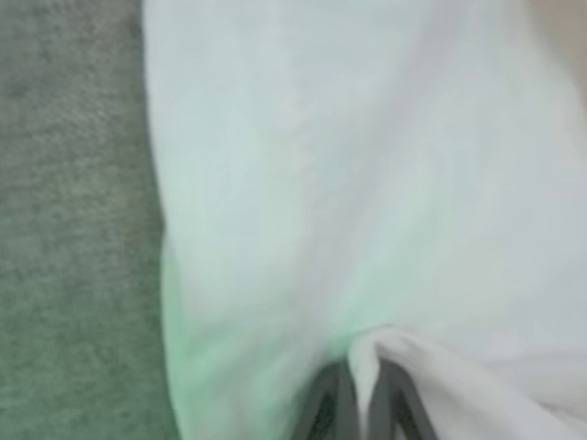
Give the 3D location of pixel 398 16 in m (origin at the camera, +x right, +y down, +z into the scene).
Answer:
(0.015, -0.028, 0.093)

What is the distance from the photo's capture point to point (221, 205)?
84 mm

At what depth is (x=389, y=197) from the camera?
91 mm

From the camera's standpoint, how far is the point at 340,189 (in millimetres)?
88

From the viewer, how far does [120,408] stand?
0.08 m

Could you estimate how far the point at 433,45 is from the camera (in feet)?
0.31

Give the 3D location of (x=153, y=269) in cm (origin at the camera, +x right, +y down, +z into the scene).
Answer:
(-1.8, 0.6, 8.6)

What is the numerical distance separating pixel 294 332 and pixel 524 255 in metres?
0.04

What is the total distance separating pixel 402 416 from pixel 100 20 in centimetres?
6.3

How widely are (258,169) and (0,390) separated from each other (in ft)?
0.14

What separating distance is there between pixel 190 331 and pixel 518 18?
0.217 feet

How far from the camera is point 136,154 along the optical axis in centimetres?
8.7

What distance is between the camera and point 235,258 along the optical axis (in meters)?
0.08

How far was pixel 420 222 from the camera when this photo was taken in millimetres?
92

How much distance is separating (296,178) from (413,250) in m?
0.02

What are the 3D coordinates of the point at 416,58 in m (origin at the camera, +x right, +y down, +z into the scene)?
(0.017, -0.023, 0.093)

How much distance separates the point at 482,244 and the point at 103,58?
0.06m

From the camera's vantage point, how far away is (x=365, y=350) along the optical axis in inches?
3.39
